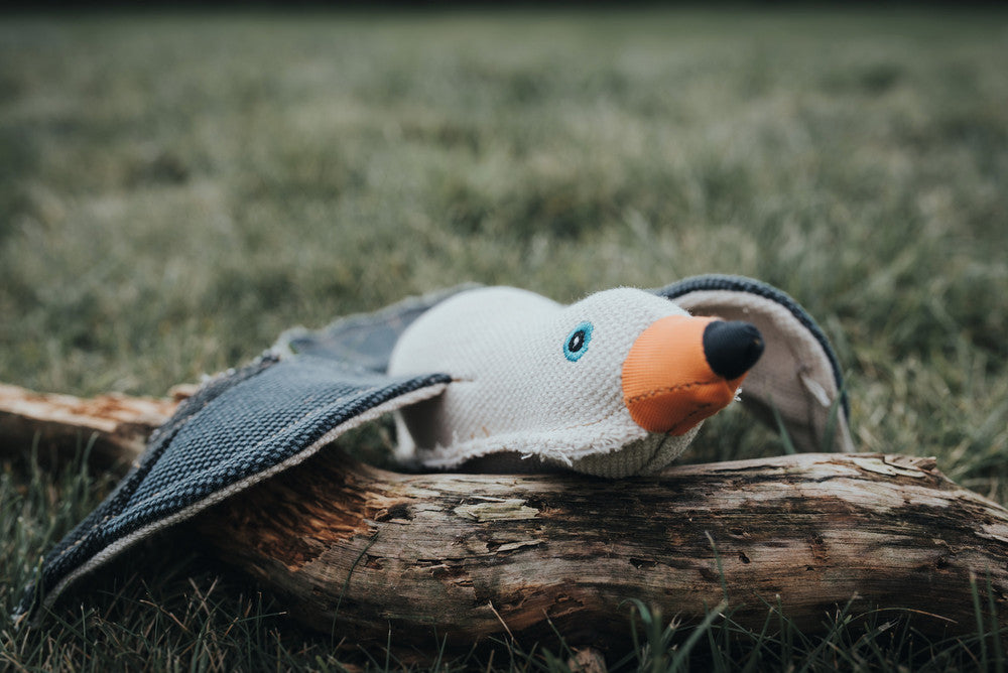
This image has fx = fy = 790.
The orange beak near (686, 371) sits 24.0 centimeters from the camera.
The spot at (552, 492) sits 28.8 centimeters from the camera.
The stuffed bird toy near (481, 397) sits 31.5 centimeters from the camera.
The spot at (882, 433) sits 39.9 centimeters from the camera.
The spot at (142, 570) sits 32.6 centimeters from the camera.
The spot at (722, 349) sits 23.5 centimeters from the camera.
